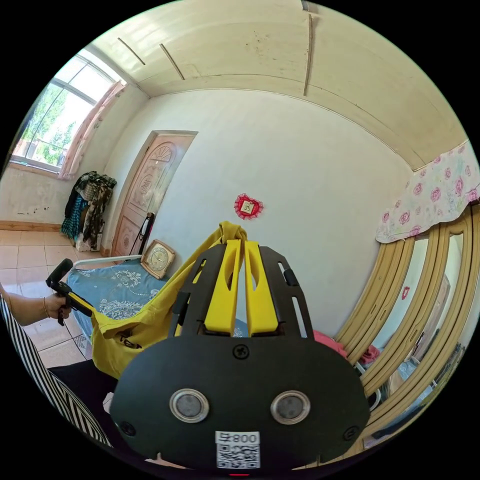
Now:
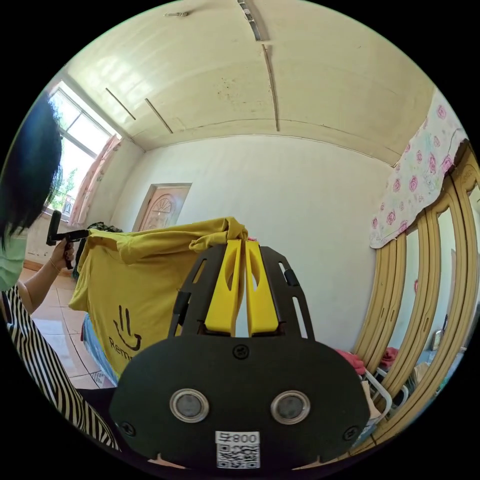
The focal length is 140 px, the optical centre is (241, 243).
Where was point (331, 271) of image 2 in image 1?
[333, 254]
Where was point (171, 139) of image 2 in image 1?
[181, 86]
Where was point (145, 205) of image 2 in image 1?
[142, 153]
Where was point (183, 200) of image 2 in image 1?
[186, 149]
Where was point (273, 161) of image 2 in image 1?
[294, 124]
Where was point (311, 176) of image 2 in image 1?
[332, 150]
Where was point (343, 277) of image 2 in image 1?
[343, 263]
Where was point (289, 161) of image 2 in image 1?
[312, 129]
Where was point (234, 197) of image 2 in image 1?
[244, 153]
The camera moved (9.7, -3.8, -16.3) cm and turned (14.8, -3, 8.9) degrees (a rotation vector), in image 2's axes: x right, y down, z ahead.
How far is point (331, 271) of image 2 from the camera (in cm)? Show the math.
Match in image 1: (333, 254)
Lens distortion: too large to triangulate
Depth: about 152.6 cm
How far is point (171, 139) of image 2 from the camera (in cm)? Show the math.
Match in image 1: (181, 86)
Lens distortion: too large to triangulate
Depth: about 278.4 cm
